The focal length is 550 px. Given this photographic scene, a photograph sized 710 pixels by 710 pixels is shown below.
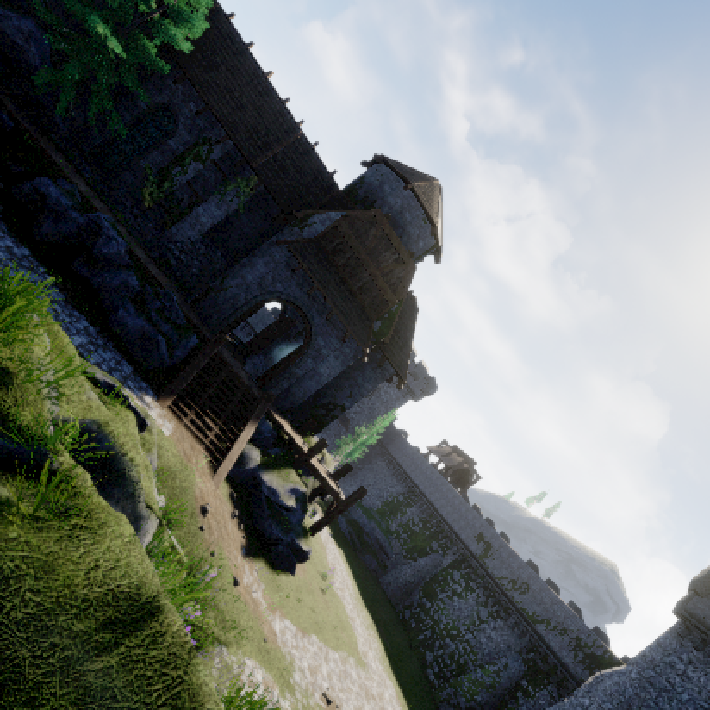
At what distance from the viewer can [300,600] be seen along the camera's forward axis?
2139 centimetres

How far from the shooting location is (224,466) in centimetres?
1877

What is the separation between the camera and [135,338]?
1881cm

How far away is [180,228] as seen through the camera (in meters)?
26.0

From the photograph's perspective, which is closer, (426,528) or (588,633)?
(588,633)

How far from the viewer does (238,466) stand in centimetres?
1996

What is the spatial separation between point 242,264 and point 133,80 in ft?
25.7

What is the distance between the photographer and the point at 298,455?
23615mm

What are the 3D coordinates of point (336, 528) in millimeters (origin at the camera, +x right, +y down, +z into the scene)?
(-1462, 14621, 44796)

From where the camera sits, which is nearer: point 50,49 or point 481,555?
point 50,49

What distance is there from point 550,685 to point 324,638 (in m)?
17.1

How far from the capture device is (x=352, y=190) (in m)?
29.3

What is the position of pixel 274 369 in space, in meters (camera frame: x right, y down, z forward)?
(-3.63, 0.81, 25.68)

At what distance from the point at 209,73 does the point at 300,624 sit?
2322cm

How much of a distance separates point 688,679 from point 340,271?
24.6m

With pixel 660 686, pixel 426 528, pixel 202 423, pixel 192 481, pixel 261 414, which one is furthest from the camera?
pixel 426 528

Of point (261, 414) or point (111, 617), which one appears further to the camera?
point (261, 414)

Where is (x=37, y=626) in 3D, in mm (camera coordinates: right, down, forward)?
(-2488, 2141, 4214)

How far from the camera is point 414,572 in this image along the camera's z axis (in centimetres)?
4401

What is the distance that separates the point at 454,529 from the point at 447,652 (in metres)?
11.5

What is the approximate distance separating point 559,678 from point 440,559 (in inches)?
611

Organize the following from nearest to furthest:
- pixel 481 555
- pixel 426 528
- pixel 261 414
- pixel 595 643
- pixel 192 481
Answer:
pixel 192 481 → pixel 261 414 → pixel 595 643 → pixel 481 555 → pixel 426 528

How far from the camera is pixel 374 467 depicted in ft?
216
